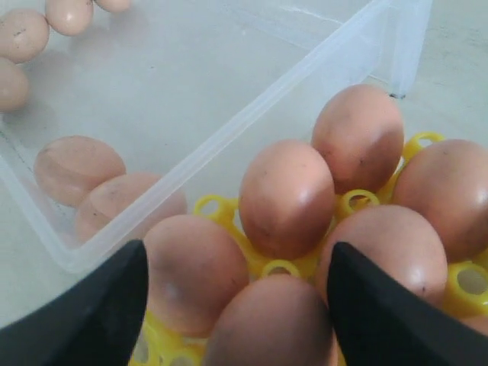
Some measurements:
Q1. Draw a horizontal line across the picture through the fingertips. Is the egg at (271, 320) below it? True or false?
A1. True.

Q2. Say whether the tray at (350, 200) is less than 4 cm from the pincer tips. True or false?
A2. false

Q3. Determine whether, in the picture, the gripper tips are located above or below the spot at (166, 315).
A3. In the picture, the gripper tips are above the spot at (166, 315).

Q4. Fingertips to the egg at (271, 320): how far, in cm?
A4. 2.2 cm, roughly.

